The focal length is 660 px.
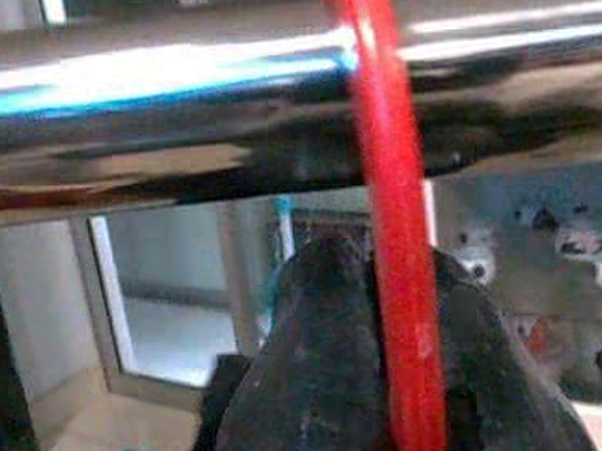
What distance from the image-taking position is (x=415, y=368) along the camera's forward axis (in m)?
0.058

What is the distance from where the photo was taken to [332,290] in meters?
0.075

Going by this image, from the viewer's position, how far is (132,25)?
0.084 metres

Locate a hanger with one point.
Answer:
(379,171)

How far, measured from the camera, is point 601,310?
675 mm

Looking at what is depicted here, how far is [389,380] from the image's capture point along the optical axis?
0.199 feet

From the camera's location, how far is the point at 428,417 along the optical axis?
5.8cm

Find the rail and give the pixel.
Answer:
[126,113]

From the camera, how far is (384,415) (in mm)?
61

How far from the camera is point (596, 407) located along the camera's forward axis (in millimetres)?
669
